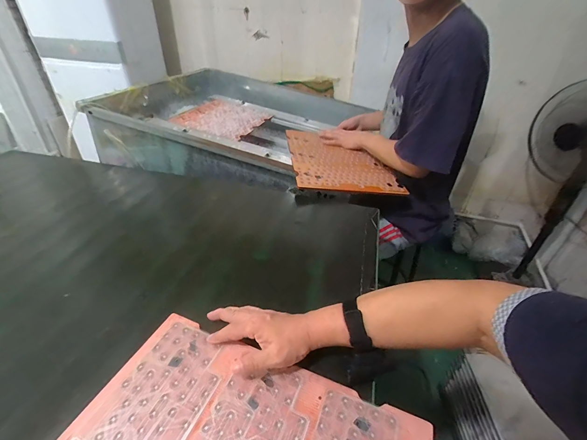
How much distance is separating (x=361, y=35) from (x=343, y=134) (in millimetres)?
646

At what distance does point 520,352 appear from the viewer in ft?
0.92

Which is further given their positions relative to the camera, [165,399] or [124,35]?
[124,35]

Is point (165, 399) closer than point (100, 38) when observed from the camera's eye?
Yes

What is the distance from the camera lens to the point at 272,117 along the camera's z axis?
1318 mm

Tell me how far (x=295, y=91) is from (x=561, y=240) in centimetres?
127.9

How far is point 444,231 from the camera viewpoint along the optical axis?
1.43 m

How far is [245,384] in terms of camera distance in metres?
0.38

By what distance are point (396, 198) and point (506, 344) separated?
580 millimetres

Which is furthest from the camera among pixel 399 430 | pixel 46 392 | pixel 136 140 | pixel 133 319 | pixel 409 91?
pixel 136 140

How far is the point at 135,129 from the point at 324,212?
651 millimetres

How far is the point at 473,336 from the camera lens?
12.59 inches

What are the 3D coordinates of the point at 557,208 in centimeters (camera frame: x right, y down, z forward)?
(98.3, -4.4, 109.7)

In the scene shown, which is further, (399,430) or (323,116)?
(323,116)

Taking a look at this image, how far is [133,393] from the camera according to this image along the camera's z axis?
1.191 ft

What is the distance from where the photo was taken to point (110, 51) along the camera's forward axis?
4.105ft

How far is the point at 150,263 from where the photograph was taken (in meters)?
0.55

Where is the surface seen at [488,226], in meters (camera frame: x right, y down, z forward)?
(0.997, 0.032, 1.502)

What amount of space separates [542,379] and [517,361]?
0.068 feet

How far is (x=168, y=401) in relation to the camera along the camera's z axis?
1.172 ft

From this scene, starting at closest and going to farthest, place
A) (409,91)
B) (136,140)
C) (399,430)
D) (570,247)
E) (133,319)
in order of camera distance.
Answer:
(399,430) < (133,319) < (409,91) < (136,140) < (570,247)

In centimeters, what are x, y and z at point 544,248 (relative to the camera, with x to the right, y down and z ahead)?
(104.9, 12.0, 123.1)

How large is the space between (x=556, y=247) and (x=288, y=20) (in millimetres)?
1529
